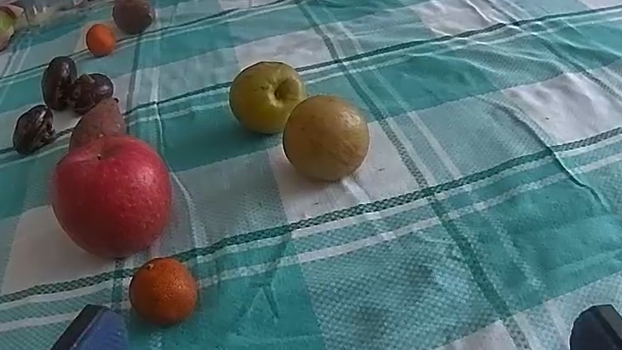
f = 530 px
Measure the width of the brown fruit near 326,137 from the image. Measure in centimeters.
roughly 5 centimeters
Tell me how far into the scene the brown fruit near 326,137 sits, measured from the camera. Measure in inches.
Its depth is about 11 inches.
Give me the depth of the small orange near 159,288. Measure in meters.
0.22 meters.
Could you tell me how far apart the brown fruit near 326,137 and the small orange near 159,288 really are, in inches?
The distance is about 5 inches.
